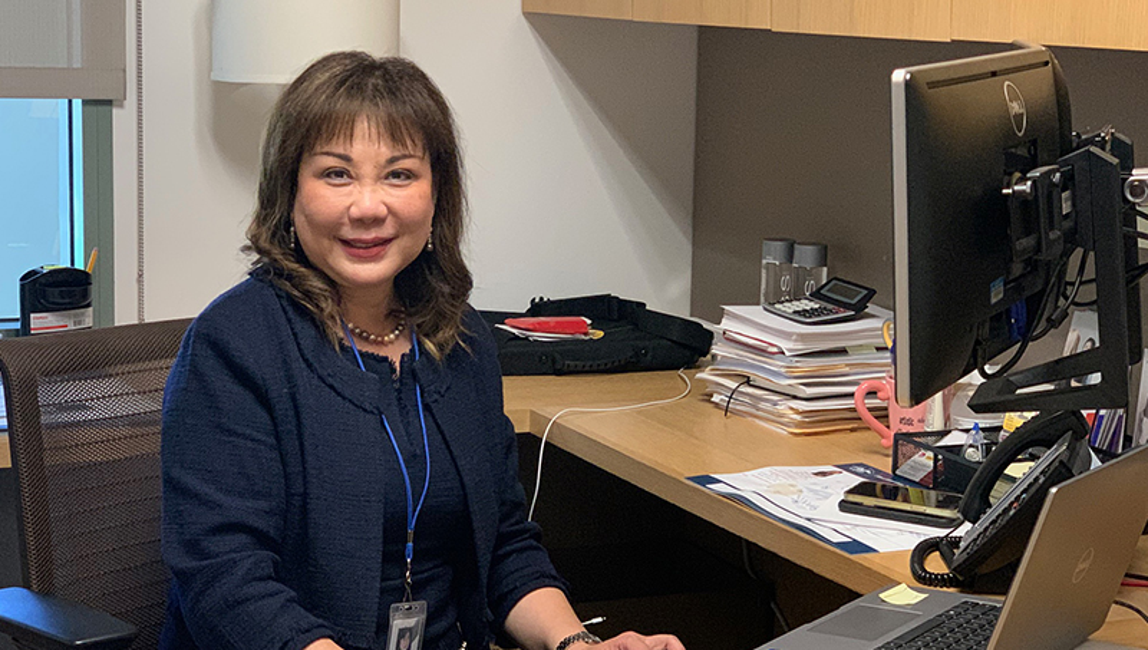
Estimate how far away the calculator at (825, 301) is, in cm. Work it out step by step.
Endpoints: (762, 305), (876, 293)
True span ≈ 19.5 cm
Apparent span = √((876 − 762)² + (305 − 293)²) = 115 px
Focal length ≈ 1380 px
Distance from the camera = focal length × true span / apparent span = 1380 × 19.5 / 115 = 234.0 cm
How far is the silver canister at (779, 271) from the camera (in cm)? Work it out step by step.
Endpoints: (778, 237), (774, 303)
True span ≈ 13.2 cm
Apparent span = √((778 − 774)² + (303 − 237)²) = 66 px
Distance from the camera = focal length × true span / apparent span = 1380 × 13.2 / 66 = 276.0 cm
